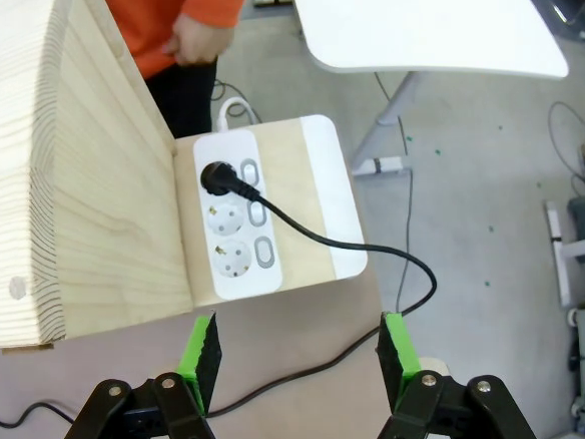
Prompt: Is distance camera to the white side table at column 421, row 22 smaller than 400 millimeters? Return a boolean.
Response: False

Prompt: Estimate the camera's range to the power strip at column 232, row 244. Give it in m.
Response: 0.358 meters or so.

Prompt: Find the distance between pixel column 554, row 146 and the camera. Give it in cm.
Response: It's about 161.9 centimeters away.

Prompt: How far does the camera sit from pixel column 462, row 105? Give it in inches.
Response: About 62.8 inches.

